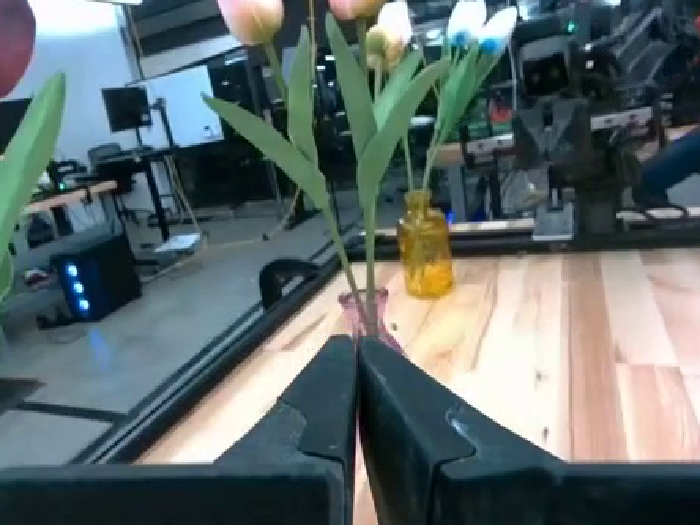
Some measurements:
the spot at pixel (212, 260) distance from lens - 174.0 inches
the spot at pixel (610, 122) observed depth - 21.4 inches
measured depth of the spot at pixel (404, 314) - 24.2 inches
